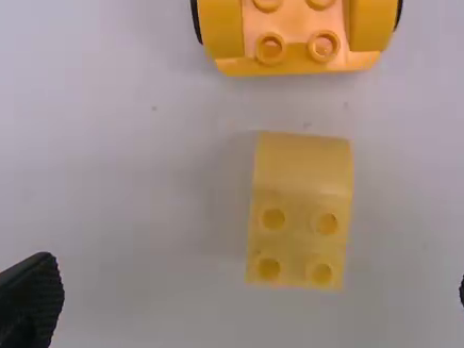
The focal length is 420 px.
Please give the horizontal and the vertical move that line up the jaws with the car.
10 mm right, 51 mm up
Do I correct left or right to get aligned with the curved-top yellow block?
right
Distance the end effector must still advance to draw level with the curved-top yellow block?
37 mm
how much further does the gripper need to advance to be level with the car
56 mm
